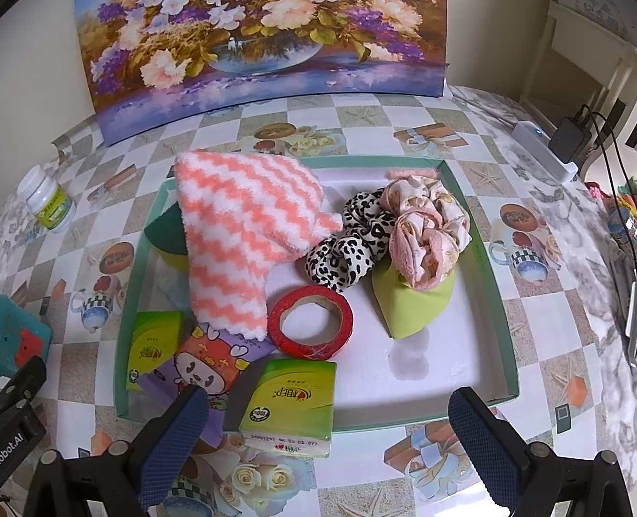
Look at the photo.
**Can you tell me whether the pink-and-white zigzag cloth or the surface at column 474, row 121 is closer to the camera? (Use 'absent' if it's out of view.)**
The pink-and-white zigzag cloth

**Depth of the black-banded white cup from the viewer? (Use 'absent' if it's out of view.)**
absent

